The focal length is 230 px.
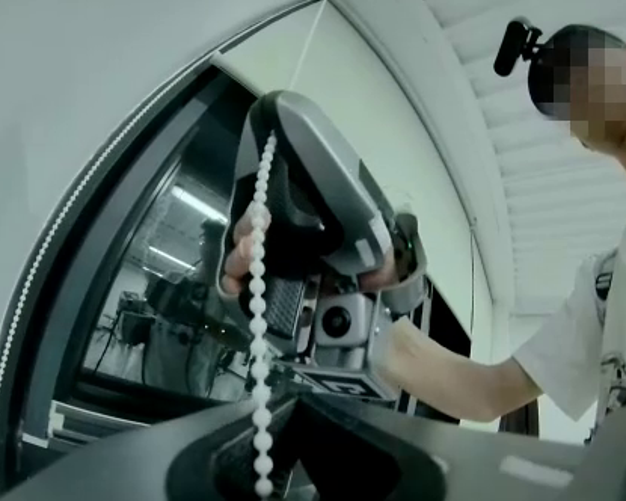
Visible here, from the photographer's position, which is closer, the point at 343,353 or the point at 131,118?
the point at 343,353

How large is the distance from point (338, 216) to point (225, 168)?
10.89 inches

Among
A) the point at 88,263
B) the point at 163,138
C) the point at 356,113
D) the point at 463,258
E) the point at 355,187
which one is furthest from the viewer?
the point at 463,258

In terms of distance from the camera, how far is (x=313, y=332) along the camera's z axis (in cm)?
13.3

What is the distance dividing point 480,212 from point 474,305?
0.646 m

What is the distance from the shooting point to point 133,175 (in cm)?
21.2

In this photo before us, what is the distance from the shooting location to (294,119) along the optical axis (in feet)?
0.319

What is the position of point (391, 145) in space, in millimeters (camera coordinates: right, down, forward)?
(241, -327, 672)

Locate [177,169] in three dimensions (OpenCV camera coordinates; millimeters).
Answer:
(-179, -113, 274)

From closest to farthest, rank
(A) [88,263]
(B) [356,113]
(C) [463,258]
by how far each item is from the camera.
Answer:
(A) [88,263] < (B) [356,113] < (C) [463,258]

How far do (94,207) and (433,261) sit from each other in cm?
87.9

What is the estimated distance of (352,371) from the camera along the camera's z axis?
11.1cm

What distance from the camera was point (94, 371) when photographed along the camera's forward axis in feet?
0.530

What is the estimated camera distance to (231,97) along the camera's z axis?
13.68 inches

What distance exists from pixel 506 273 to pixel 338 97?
2.521 m

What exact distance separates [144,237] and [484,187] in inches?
67.73

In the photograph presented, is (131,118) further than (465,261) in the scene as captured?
No

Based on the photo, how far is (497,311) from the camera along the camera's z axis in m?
2.322

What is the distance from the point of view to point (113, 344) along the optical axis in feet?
0.608

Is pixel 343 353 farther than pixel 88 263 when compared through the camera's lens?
No

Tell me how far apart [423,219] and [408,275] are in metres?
0.700

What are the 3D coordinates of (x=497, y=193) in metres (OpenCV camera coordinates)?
(1.243, -0.417, 1.328)

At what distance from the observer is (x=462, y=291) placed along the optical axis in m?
1.051
